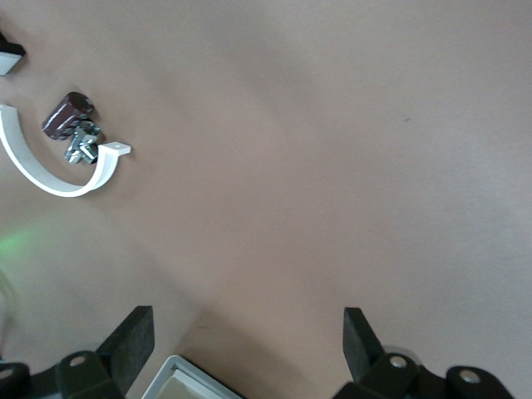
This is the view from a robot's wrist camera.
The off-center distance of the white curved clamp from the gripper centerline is 32 cm left.
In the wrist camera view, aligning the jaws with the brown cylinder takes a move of 21 cm left and 15 cm up.
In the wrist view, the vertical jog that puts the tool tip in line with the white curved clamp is 13 cm up.
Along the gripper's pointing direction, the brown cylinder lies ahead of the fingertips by 21 cm.
